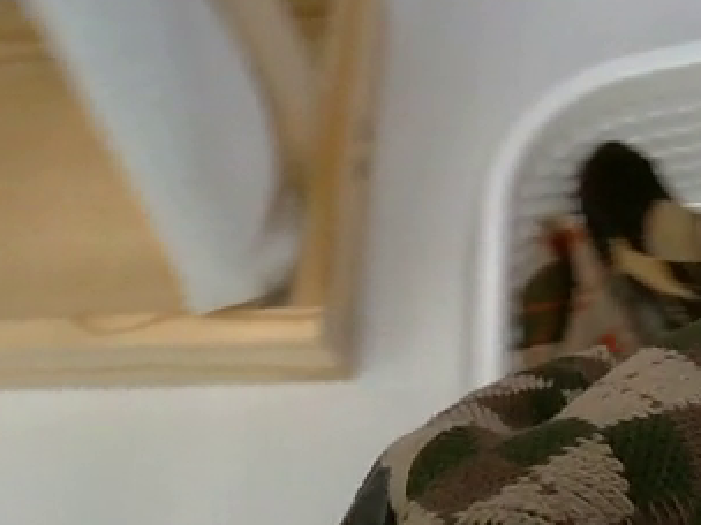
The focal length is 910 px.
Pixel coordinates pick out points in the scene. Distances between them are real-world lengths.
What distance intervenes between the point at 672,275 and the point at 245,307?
7.56 inches

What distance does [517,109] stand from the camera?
0.50 metres

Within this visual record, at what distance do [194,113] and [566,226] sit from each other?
15.6cm

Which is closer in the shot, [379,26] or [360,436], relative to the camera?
[360,436]

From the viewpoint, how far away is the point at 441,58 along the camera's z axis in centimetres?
52.7

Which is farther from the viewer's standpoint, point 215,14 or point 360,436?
point 360,436

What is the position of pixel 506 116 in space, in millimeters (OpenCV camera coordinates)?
(85, -79, 495)

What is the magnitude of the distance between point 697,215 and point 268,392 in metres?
0.22

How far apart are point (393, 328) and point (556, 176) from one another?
114 mm

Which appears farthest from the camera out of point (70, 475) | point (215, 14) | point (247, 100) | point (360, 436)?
point (70, 475)

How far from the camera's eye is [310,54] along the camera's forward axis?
19.35 inches

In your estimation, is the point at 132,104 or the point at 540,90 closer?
the point at 132,104

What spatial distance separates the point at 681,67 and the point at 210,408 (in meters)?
0.27

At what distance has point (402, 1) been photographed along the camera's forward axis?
557 millimetres

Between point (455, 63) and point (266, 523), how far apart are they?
0.28 m

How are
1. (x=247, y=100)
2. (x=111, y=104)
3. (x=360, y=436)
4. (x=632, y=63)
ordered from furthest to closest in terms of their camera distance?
(x=360, y=436) → (x=632, y=63) → (x=247, y=100) → (x=111, y=104)

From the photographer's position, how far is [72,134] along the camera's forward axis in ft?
1.89

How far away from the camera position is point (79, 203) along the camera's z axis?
54.6cm

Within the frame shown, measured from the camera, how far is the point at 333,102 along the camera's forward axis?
0.46 m

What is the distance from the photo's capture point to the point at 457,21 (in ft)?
1.76

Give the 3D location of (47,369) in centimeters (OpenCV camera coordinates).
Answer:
(-15.2, 5.5, 46.7)

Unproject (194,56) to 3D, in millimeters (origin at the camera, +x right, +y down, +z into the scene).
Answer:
(-47, -62, 288)

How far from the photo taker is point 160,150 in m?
0.29
